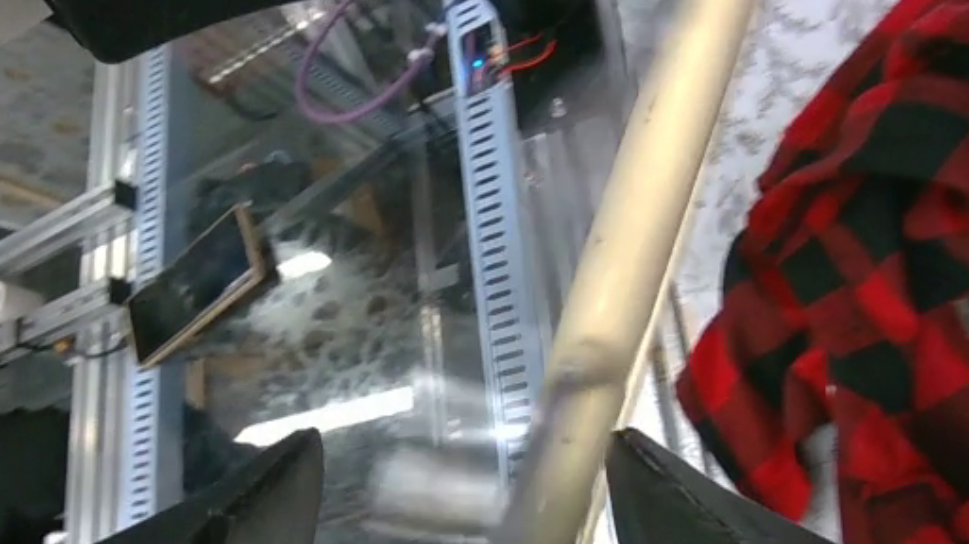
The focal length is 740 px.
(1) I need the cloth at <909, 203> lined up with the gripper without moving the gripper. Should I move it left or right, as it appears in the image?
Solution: left
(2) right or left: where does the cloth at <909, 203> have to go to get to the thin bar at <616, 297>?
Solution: left
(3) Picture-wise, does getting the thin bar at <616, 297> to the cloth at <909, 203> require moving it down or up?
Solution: up
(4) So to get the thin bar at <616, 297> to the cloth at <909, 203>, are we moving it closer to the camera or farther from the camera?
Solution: farther
